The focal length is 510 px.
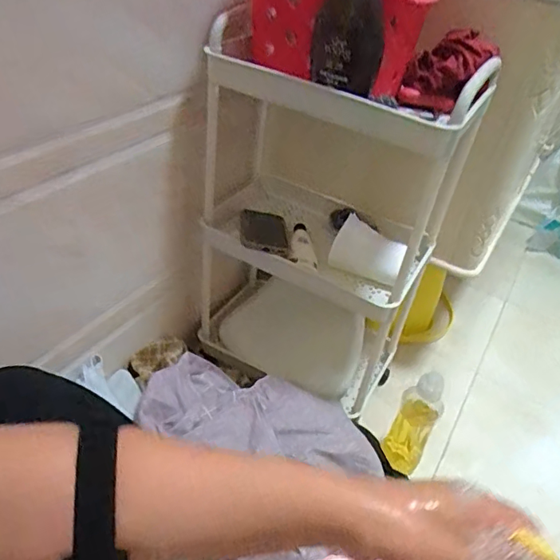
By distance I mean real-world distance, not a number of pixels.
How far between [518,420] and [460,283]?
42.3cm

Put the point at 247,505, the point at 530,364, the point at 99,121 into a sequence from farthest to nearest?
the point at 530,364, the point at 99,121, the point at 247,505

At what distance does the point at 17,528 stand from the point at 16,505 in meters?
0.011

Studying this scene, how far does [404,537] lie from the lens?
0.918ft

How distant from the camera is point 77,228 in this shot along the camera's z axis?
2.301ft

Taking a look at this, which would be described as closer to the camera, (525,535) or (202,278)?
(525,535)

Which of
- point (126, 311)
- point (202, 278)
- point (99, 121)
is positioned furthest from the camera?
point (202, 278)

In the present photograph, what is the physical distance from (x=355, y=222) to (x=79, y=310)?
457mm

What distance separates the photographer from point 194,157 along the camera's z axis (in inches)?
32.34

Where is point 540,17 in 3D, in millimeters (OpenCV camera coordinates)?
(352, -355, 679)

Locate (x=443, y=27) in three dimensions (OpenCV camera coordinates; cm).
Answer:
(23.6, -36.5, 72.8)

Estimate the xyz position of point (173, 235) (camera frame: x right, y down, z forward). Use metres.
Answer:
(-0.184, -0.077, 0.879)

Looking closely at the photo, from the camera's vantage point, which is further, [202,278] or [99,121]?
[202,278]

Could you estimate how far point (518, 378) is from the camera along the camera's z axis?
1114 millimetres

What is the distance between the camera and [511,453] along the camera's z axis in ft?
3.226

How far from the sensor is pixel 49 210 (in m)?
0.640

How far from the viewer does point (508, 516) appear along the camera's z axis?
306 mm

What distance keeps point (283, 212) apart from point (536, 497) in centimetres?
70.3

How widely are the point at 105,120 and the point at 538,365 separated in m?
1.026

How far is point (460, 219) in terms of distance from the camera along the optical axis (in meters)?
0.861

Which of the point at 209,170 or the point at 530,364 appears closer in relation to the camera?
the point at 209,170

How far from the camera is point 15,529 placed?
0.254 m

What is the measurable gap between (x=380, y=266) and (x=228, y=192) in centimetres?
33.4
